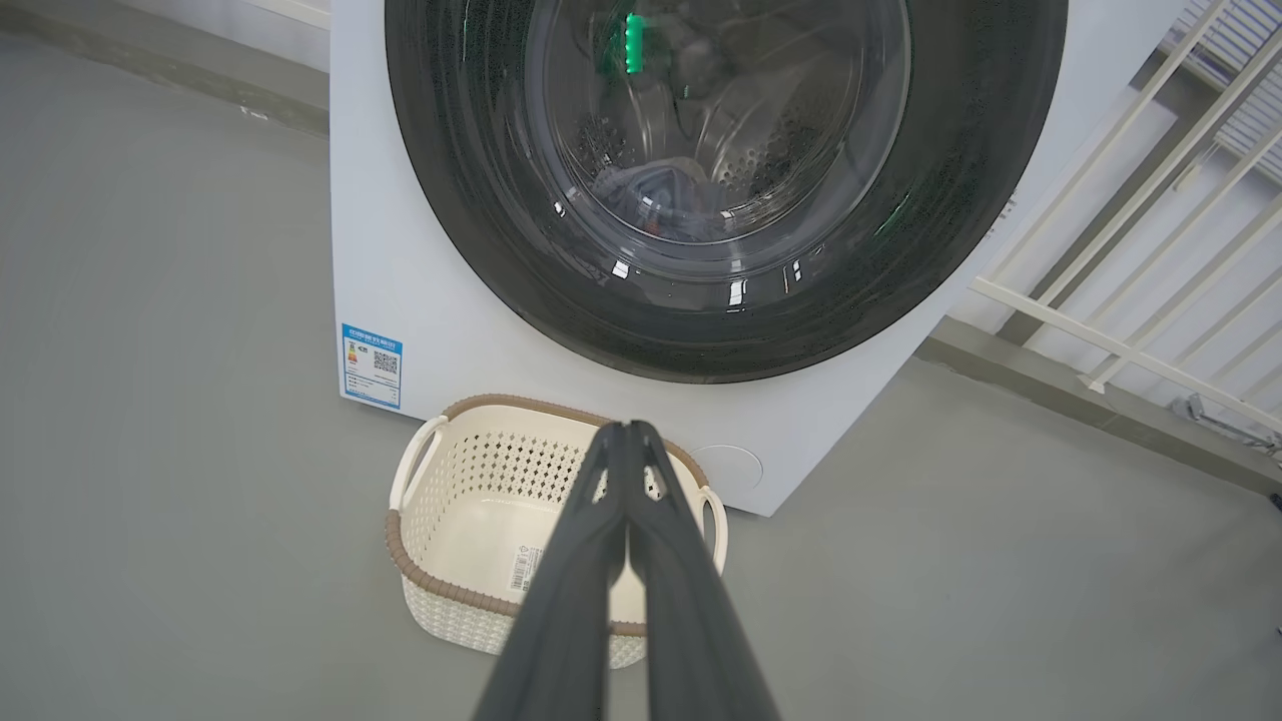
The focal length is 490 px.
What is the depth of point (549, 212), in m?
0.413
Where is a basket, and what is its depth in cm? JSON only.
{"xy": [474, 514], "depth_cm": 52.7}
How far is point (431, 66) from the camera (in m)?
0.333
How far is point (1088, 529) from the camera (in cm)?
93.4
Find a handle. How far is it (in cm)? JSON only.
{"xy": [438, 422], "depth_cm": 44.0}
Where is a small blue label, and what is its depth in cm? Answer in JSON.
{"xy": [372, 351], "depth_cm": 52.1}
